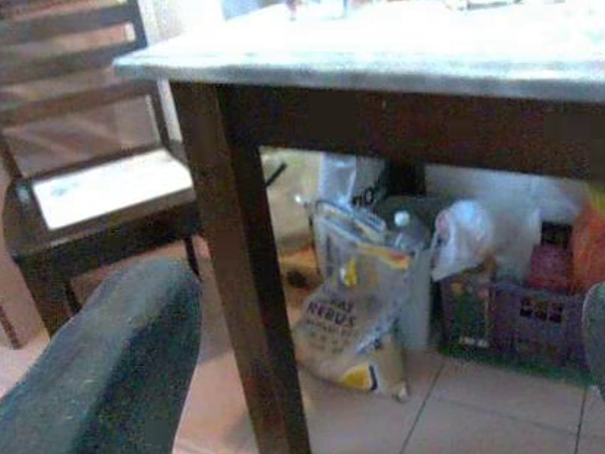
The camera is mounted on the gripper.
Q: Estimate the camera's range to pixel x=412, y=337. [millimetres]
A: 1170
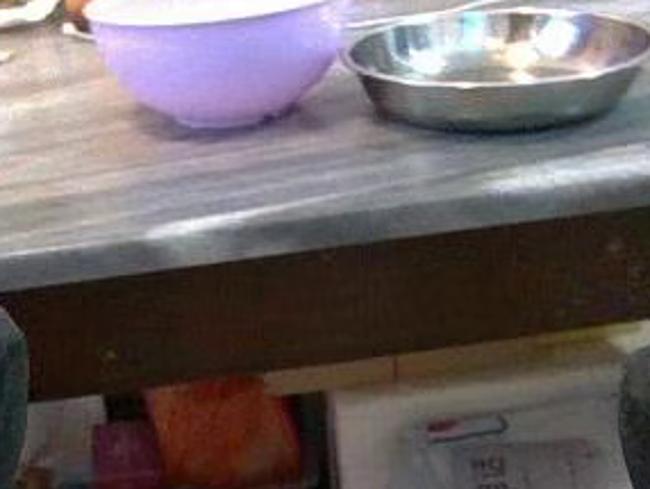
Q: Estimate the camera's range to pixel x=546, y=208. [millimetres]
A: 394
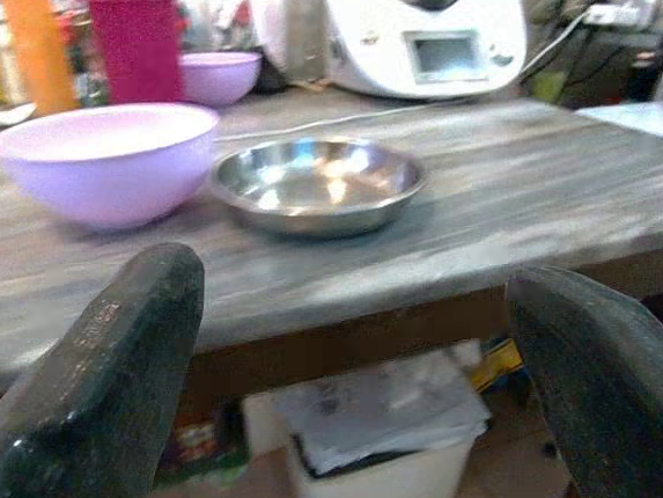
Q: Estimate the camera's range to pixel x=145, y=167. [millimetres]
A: 293
